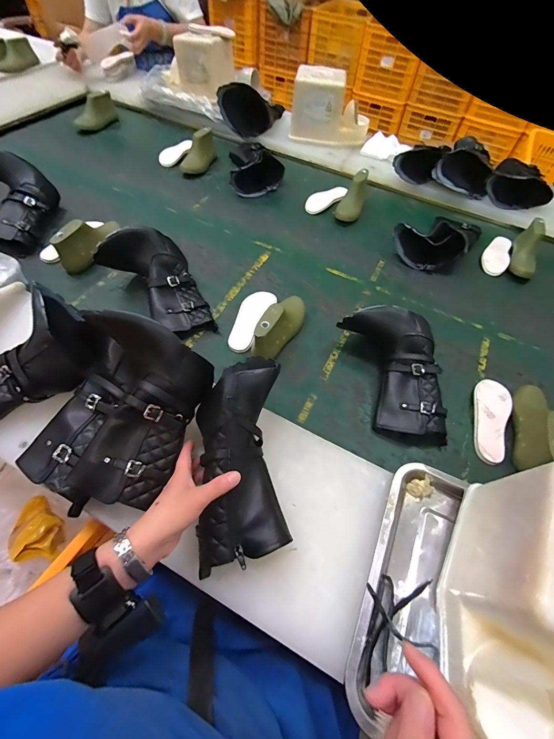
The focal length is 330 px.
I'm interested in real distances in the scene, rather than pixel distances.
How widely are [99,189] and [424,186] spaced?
2.954 ft

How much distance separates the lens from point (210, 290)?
74.0 cm

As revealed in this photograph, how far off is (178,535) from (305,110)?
1.181 meters

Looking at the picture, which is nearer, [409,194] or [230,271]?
[230,271]

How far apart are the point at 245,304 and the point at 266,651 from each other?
22.40 inches

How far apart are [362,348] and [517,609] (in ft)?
1.515

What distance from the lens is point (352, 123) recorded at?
1.053 m

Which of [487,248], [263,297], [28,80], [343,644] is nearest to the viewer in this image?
[343,644]

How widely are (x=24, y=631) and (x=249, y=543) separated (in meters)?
0.207

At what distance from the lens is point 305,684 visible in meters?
0.404

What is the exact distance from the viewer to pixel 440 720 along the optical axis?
0.647ft

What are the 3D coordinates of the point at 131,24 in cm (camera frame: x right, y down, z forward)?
(-52.2, -123.5, 118.8)

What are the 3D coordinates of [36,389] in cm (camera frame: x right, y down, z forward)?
(-34.2, 2.9, 47.3)

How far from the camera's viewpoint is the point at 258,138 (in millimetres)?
1085

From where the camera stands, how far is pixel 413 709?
0.202m

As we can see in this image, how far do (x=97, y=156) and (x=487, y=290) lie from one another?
1176mm

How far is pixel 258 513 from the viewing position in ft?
1.312

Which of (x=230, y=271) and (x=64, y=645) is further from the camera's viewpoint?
(x=230, y=271)

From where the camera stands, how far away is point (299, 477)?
0.474 metres

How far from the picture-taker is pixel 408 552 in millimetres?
427

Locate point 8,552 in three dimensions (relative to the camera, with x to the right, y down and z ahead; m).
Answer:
(-0.475, 0.325, 0.587)

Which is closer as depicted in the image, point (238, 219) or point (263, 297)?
point (263, 297)

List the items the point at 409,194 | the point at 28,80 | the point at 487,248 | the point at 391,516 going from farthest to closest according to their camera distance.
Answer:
1. the point at 28,80
2. the point at 409,194
3. the point at 487,248
4. the point at 391,516
